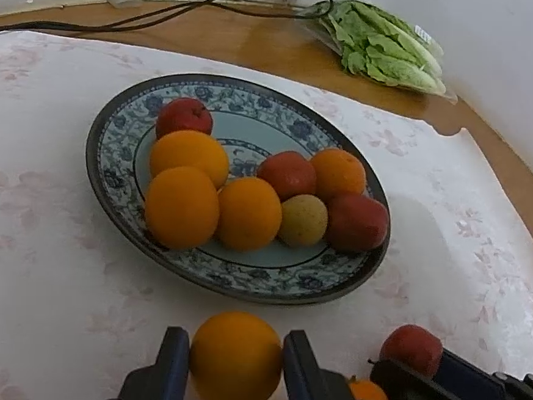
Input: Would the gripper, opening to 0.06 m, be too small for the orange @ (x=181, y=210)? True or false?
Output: False
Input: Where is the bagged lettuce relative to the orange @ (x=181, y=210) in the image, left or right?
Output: Right
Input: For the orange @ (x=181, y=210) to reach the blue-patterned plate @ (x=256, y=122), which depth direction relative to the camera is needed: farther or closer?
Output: Farther
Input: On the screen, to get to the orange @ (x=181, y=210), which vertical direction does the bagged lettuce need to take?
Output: Down
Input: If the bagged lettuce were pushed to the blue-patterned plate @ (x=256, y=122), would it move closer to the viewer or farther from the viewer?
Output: Closer
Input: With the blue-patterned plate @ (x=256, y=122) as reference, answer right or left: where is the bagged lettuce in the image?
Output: Right
